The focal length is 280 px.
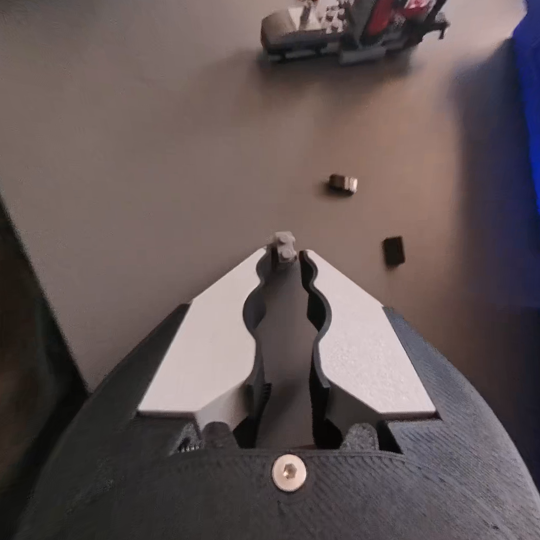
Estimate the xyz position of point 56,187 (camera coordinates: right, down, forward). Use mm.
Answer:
(-106, -41, 152)

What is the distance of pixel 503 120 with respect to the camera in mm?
201

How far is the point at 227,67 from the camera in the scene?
18.2 centimetres

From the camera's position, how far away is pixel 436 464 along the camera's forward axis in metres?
0.052

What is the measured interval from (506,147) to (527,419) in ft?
0.599

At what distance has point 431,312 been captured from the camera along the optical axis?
6.29 inches

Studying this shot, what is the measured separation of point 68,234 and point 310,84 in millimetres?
166

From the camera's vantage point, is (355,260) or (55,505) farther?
(355,260)

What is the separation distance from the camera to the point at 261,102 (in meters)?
0.179

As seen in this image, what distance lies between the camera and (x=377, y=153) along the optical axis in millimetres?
181

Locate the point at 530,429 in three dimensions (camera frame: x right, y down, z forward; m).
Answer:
(0.151, 0.092, 0.150)

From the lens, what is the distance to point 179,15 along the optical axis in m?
0.186

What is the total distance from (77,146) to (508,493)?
20.9cm

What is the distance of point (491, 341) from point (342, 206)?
121 millimetres

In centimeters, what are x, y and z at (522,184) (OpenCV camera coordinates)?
(18.0, -6.0, 19.0)

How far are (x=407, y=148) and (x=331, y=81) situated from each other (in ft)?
0.220

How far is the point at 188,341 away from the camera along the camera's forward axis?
0.271 feet

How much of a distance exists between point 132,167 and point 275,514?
16.5cm

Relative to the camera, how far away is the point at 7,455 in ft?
0.493
